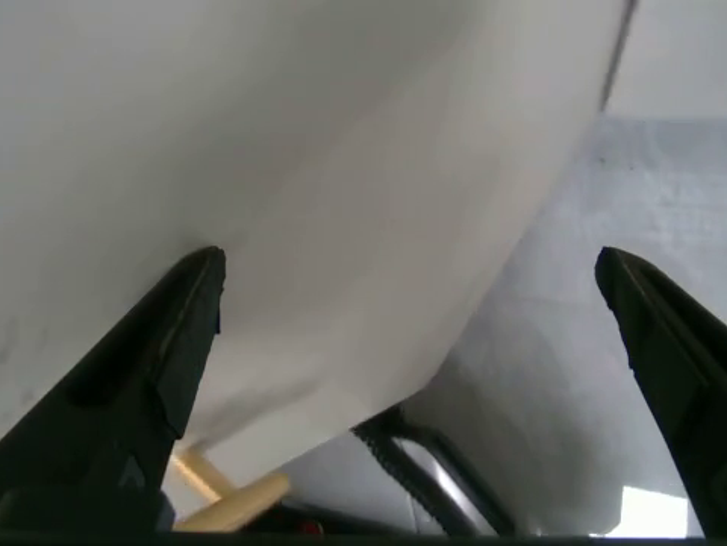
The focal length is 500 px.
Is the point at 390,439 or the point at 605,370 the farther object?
the point at 605,370

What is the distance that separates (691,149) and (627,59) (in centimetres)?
26.1

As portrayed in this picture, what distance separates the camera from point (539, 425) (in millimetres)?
708

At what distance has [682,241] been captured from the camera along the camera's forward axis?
2.161 ft

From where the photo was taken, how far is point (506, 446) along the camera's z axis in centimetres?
72.3

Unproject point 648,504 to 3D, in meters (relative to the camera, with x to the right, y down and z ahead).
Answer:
(0.388, 0.314, 0.660)

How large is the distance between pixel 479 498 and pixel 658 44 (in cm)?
47.7

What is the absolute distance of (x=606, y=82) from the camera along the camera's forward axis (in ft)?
1.729

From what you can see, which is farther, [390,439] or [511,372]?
[511,372]

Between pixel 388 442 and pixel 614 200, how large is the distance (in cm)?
46.7

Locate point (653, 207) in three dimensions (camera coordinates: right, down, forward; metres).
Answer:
(0.402, -0.091, 0.674)

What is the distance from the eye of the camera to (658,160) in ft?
2.215

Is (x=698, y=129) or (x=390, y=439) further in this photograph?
(x=698, y=129)

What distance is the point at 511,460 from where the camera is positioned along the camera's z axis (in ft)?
2.363

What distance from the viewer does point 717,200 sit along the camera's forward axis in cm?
64.7

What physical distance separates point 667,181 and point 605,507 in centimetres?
46.0

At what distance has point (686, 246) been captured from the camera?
656 mm

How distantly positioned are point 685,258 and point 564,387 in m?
0.239

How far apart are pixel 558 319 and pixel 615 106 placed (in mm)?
293

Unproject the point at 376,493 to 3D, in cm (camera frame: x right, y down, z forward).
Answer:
(1.4, 23.3, 52.4)

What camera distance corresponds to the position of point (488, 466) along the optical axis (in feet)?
2.405
